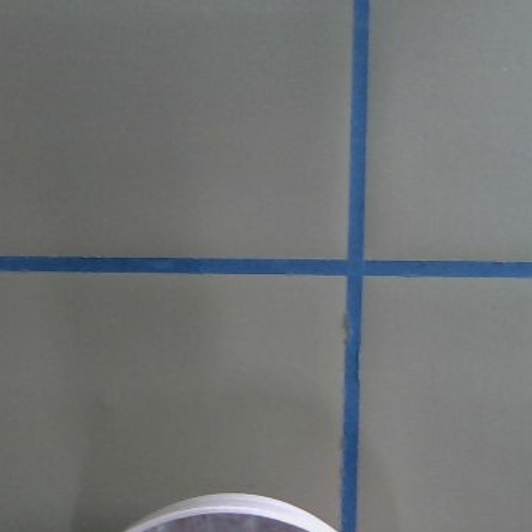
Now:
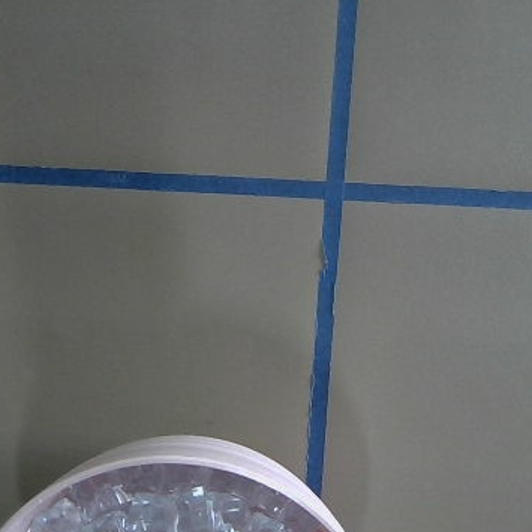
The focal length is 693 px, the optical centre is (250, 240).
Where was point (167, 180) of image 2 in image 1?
[205, 264]
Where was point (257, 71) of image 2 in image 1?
[281, 166]
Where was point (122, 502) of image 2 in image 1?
out of view
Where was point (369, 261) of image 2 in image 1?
[389, 329]
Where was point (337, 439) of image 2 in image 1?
[369, 498]
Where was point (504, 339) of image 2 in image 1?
[516, 397]
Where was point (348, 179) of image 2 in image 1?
[367, 257]
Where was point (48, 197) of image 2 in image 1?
[101, 282]
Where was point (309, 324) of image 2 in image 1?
[337, 389]
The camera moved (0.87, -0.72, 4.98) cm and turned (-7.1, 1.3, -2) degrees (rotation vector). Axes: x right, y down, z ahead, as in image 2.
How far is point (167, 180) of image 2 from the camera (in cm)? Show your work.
Same point in image 1: (205, 264)
Lens distortion: small
Without the rotation = (205, 264) rotated by (7.1, -1.3, 2) degrees = (190, 176)
Disparity in x = 190 - 167 = 23 px
Pixels from centre = 190 - 250 = -60 px
Depth = (focal length * move right - pixels from centre * move ahead) / disparity = (693 * 0.87 - (-60) * 4.98) / 23 = (602.91 - (-298.8)) / 23 = 901.71 / 23 = 39.2 cm
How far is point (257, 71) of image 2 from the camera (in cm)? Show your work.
Same point in image 1: (281, 166)
Lens distortion: small
Without the rotation = (281, 166) rotated by (7.1, -1.3, 2) degrees = (270, 79)
Disparity in x = 270 - 257 = 13 px
Pixels from centre = 270 - 250 = 20 px
Depth = (focal length * move right - pixels from centre * move ahead) / disparity = (693 * 0.87 - 20 * 4.98) / 13 = (602.91 - 99.6) / 13 = 503.31 / 13 = 38.7 cm
